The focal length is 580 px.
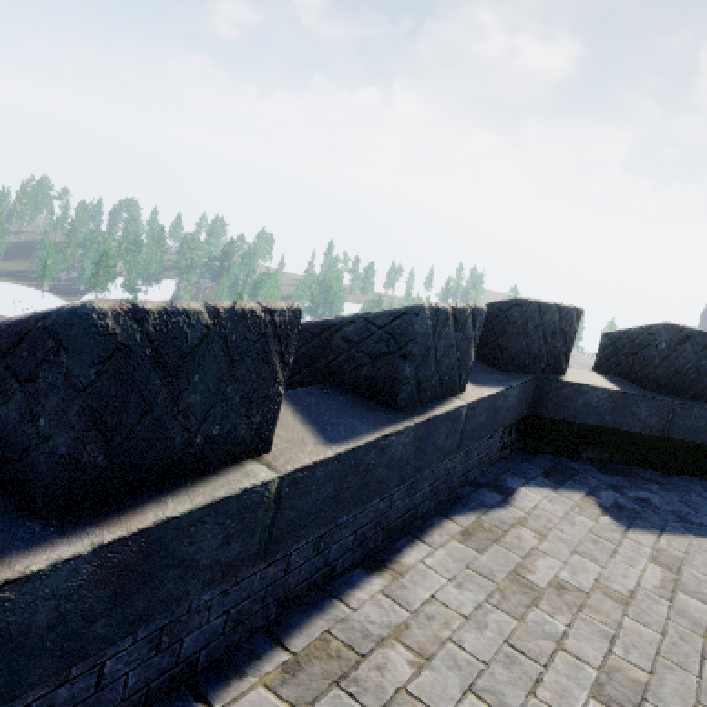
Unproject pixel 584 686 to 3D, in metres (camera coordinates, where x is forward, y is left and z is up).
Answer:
(3.93, -1.48, -2.08)

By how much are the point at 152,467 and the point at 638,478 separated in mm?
6977

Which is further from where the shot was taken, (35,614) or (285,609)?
(285,609)

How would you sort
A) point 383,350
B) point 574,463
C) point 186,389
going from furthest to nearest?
point 574,463
point 383,350
point 186,389

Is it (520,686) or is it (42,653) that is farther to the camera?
(520,686)

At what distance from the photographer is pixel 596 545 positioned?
5.75 m

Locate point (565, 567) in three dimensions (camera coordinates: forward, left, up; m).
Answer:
(5.26, -1.87, -1.83)

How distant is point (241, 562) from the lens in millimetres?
3391

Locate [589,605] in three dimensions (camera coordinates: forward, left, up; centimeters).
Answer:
(481, -189, -197)

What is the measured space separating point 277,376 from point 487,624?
2.37 metres

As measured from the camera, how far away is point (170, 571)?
2.94 metres

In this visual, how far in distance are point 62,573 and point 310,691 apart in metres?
1.70

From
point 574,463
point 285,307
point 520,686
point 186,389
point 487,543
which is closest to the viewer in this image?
point 186,389

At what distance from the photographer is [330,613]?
161 inches

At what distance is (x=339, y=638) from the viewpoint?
392 cm

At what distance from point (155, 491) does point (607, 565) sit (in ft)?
14.1

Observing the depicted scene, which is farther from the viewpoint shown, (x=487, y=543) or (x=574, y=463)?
(x=574, y=463)

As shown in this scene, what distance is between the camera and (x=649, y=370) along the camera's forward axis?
829 cm

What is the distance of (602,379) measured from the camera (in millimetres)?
8332

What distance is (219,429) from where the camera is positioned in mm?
3242

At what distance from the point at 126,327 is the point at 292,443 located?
5.18ft

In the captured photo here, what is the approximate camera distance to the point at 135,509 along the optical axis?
9.26ft

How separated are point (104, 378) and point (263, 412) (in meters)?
1.08
